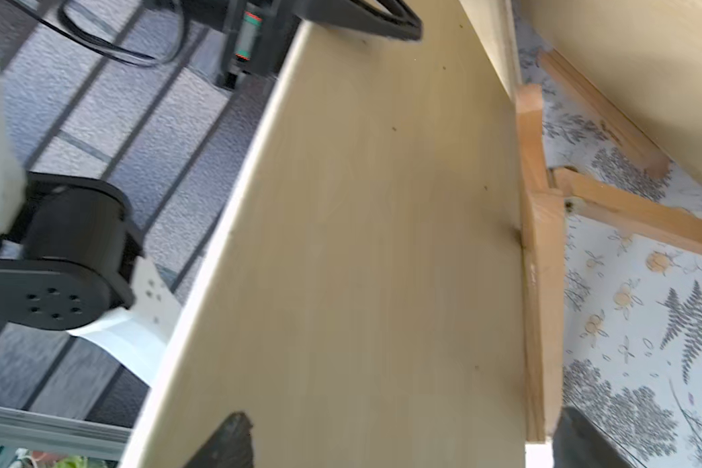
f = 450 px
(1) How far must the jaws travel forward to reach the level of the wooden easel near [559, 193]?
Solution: The remaining forward travel before the fingers are even with the wooden easel near [559, 193] is 0.127 meters.
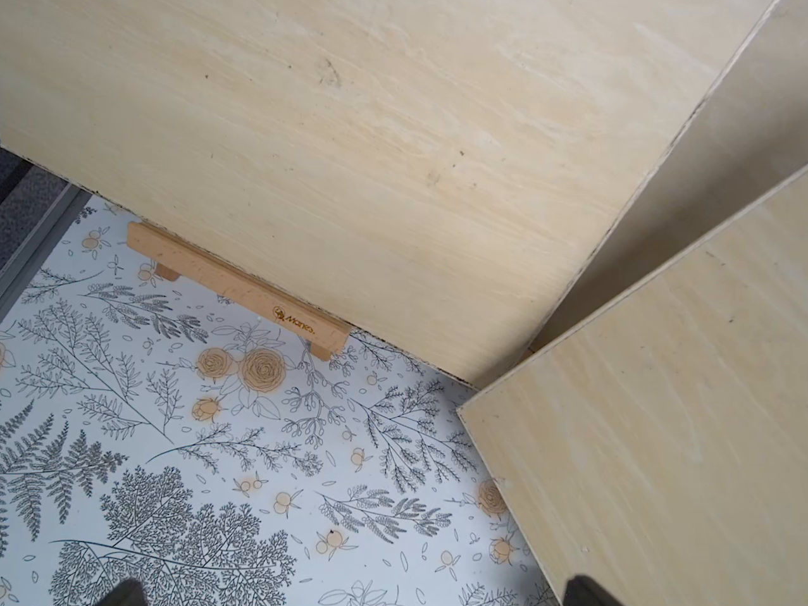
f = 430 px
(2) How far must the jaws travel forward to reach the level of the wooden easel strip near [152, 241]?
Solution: The remaining forward travel before the fingers are even with the wooden easel strip near [152, 241] is 0.276 meters.
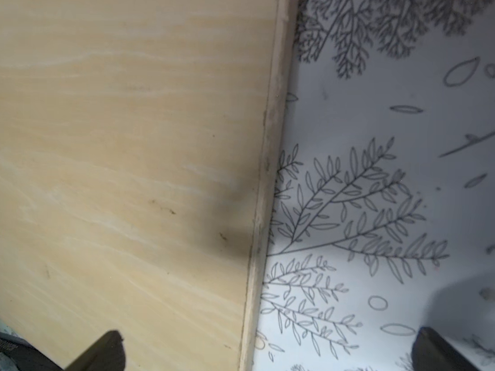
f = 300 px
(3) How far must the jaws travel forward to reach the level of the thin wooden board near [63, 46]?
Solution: The remaining forward travel before the fingers are even with the thin wooden board near [63, 46] is 0.075 meters.
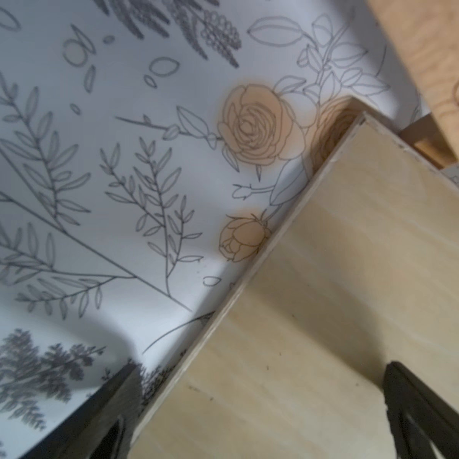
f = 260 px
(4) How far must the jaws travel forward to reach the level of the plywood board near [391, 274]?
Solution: The remaining forward travel before the fingers are even with the plywood board near [391, 274] is 0.026 meters.
